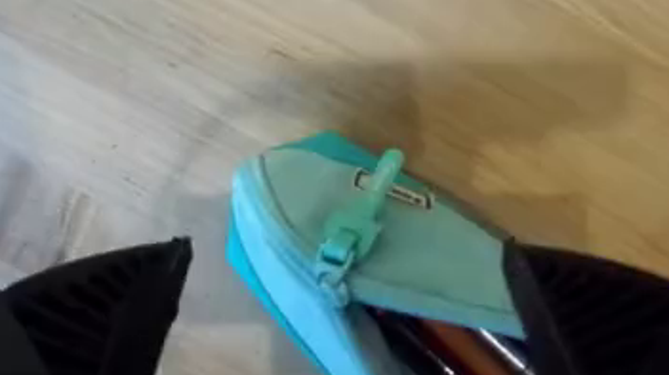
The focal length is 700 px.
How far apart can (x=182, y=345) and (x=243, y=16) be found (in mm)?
155

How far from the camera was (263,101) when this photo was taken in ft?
1.047

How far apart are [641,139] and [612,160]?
0.053ft

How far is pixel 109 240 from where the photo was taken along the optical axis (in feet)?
1.054

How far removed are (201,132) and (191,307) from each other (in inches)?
3.20

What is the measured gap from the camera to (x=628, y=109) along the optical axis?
321 millimetres

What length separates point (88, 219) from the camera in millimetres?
321

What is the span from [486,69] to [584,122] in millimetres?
51

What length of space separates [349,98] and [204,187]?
78 millimetres

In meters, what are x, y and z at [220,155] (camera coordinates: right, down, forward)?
(-0.052, -0.015, 0.320)

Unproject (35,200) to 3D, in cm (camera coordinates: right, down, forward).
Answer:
(-13.7, 0.6, 32.1)

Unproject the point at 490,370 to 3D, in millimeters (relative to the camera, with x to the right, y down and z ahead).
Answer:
(64, 75, 285)

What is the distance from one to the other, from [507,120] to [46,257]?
221 millimetres

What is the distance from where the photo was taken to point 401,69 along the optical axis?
12.55 inches

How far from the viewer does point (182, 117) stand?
31.9 cm

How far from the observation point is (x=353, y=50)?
31.8cm

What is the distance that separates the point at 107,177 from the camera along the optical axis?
0.320 m

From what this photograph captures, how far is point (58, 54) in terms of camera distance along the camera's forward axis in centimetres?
31.8
